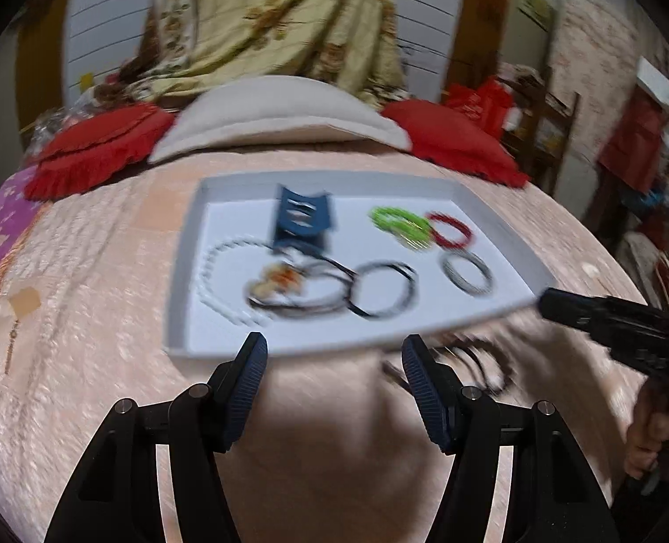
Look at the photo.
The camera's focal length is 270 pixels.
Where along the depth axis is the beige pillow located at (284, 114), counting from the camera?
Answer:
Depth: 0.370 metres.
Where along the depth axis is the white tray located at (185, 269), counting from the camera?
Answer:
Depth: 0.182 metres.
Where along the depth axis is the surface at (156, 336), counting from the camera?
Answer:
Depth: 0.155 metres.
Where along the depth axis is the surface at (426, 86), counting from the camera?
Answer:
Depth: 1.070 metres.
